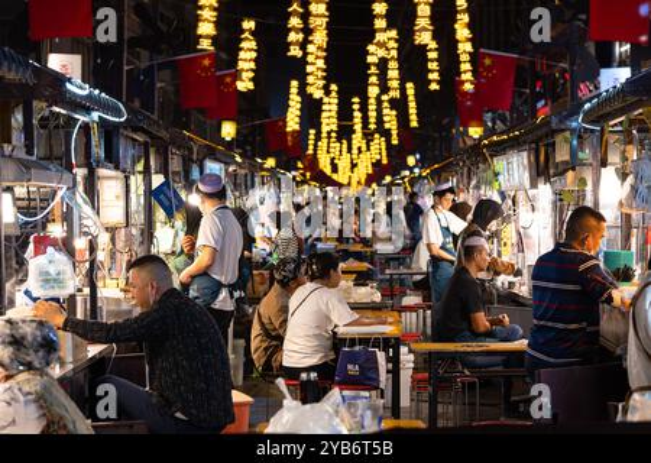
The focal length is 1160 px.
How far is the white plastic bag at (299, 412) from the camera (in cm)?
510.9
